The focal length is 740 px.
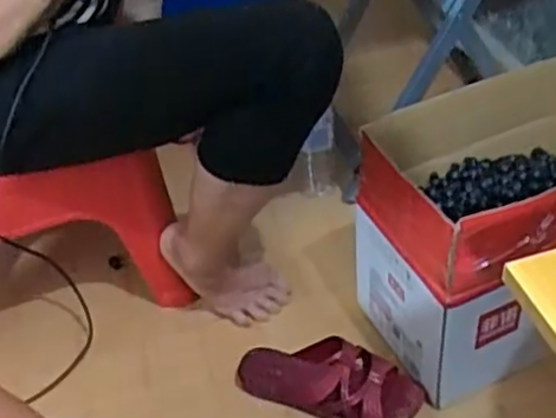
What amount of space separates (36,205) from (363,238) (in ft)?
1.372

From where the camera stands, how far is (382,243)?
0.938 metres

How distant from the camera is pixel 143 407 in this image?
3.360 ft

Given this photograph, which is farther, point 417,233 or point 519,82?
point 519,82

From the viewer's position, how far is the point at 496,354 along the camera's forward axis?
920mm

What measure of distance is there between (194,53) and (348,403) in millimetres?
462

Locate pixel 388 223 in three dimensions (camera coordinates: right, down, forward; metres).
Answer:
(0.135, 0.017, 0.913)

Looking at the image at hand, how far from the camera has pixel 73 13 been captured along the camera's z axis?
0.832 meters

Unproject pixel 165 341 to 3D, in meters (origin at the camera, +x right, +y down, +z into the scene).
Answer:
(-0.162, 0.189, 1.083)

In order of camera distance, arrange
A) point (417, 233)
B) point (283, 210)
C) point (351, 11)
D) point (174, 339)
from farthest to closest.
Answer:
point (351, 11)
point (283, 210)
point (174, 339)
point (417, 233)

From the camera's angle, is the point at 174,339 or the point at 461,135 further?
the point at 174,339

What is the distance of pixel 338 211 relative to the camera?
1.259 metres

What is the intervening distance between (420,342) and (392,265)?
0.098 m

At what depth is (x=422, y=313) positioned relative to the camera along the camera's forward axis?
881 mm

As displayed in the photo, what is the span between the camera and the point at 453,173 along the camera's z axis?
998 mm

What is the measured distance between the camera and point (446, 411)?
0.952 meters

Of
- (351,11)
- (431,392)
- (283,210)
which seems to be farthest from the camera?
(351,11)

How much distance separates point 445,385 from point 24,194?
0.566m

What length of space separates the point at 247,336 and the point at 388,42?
2.498 ft

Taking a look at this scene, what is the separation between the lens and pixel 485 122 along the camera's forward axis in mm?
997

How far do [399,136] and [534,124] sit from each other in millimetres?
243

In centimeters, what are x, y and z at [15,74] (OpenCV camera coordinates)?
(-29.0, -14.9, 81.5)

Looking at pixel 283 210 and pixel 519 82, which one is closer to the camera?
pixel 519 82
